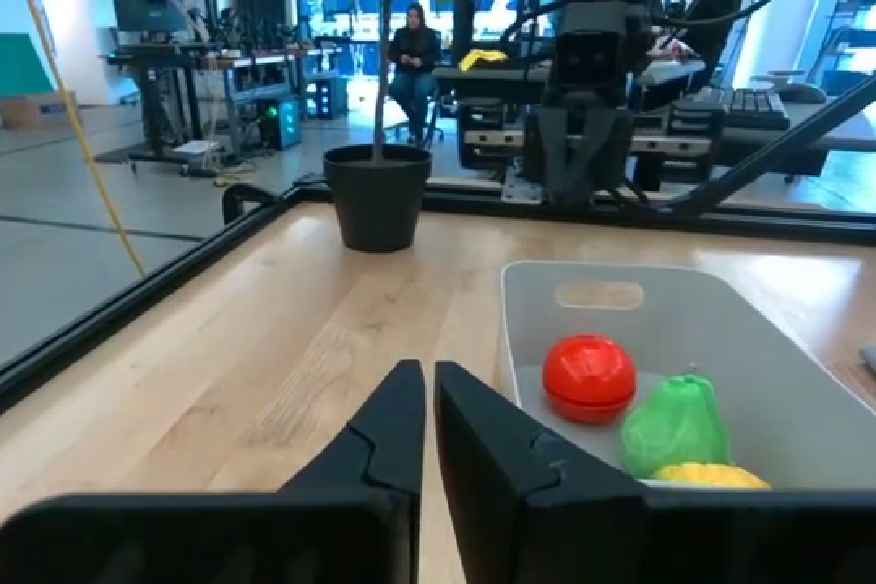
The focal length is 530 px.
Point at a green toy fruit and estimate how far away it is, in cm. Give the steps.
Pixel: (674, 429)
Opposite edges: (663, 382), (677, 462)
Apparent size = √((677 - 663)² + (462 - 382)²) = 81 px
Physical size ≈ 3.8 cm
Distance from the camera = focal length · physical size / apparent size = 530 · 3.8 / 81 = 24.9 cm
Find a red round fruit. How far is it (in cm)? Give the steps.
Pixel: (586, 370)
Opposite edges: (544, 378), (635, 378)
Apparent size = 635 - 544 = 91 px
Physical size ≈ 5.1 cm
Distance from the camera = focal length · physical size / apparent size = 530 · 5.1 / 91 = 29.7 cm
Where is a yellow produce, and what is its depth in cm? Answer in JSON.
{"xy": [716, 476], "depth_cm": 22.4}
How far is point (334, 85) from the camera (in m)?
4.75
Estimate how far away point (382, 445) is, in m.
0.07
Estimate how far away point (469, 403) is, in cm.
8.4
